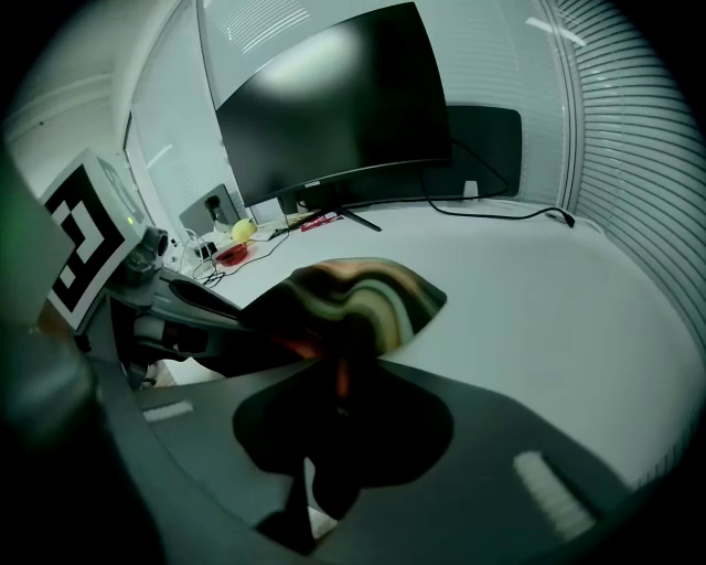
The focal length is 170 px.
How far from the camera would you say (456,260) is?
8.09 inches

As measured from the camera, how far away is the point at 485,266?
18.3cm

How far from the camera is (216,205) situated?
1.766 ft

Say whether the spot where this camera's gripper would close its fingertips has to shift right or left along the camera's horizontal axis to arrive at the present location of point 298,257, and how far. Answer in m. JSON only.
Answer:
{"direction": "left", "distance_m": 0.098}

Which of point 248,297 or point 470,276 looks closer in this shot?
point 470,276

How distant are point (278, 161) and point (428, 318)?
48.4cm

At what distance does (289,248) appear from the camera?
0.361 meters

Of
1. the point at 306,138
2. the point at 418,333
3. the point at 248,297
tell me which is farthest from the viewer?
the point at 306,138

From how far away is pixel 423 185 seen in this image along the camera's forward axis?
335mm

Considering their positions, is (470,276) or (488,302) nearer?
(488,302)

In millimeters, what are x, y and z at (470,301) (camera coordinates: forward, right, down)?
(150, 122, 23)

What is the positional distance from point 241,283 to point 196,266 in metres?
0.281

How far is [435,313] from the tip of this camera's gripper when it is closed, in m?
0.093

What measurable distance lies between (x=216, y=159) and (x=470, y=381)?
3.544 ft

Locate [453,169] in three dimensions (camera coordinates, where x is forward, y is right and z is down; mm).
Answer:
(357, 271, -293)

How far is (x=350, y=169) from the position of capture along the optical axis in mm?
322

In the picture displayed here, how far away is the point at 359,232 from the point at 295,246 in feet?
0.483

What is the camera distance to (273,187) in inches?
16.36

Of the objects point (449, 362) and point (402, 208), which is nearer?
point (449, 362)

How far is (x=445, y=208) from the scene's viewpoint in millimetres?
371

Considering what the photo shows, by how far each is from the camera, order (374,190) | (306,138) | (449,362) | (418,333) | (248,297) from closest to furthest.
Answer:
1. (449,362)
2. (418,333)
3. (248,297)
4. (306,138)
5. (374,190)

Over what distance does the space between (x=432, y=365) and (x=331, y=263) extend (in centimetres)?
16.2

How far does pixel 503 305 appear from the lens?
13.4cm

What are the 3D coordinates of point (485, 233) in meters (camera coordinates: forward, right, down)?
(0.245, 0.238, -0.082)

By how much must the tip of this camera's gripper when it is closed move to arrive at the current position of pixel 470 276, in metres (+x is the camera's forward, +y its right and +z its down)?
(0.070, 0.150, -0.056)

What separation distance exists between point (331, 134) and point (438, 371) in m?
0.431
